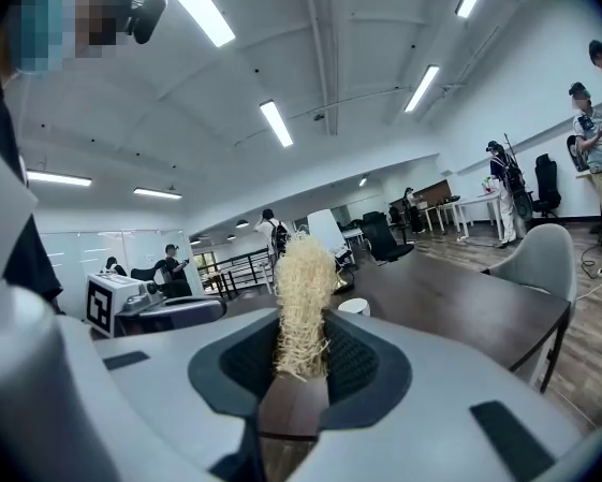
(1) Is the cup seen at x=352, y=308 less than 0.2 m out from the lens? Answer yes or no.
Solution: no
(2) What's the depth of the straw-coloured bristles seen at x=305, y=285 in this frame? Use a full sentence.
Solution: The distance from the camera to the straw-coloured bristles seen at x=305, y=285 is 0.10 m.
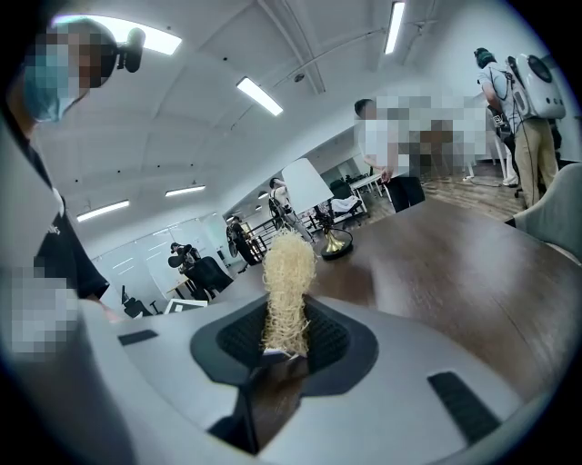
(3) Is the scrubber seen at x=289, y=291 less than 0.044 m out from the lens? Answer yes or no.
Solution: no
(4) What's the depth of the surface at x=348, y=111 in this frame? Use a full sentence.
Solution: The distance from the camera to the surface at x=348, y=111 is 2.77 m.
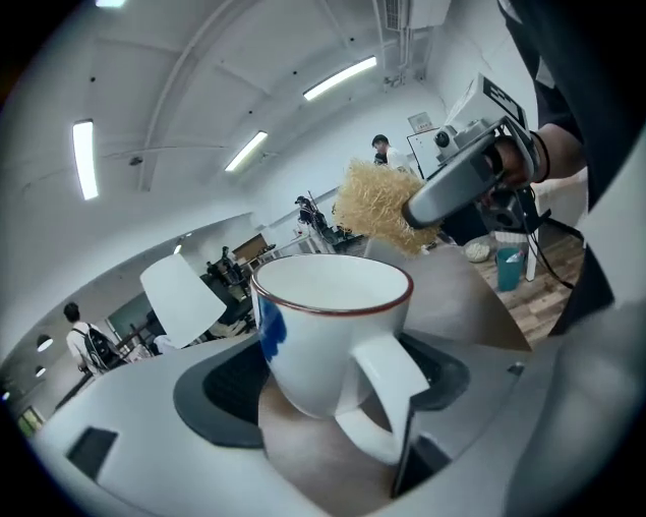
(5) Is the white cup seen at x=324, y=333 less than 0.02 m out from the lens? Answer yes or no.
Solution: no
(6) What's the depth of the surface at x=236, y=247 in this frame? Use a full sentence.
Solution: The distance from the camera to the surface at x=236, y=247 is 5.44 m.
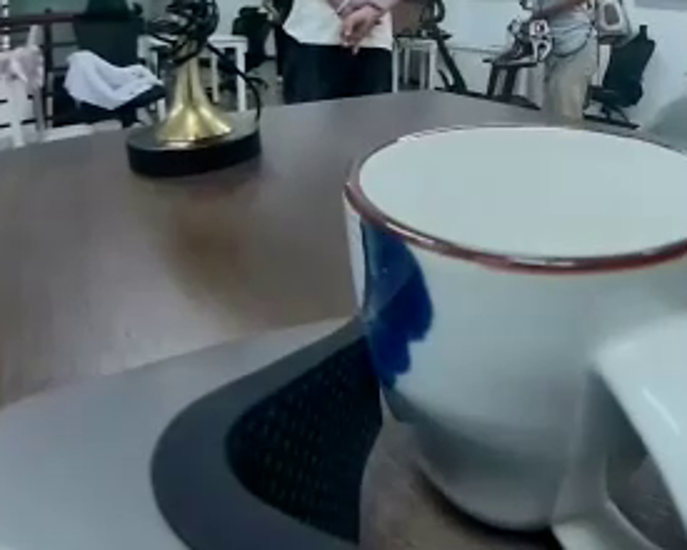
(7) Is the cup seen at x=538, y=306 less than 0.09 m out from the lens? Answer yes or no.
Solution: yes
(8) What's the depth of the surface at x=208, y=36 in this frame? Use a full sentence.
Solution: The distance from the camera to the surface at x=208, y=36 is 0.33 m.
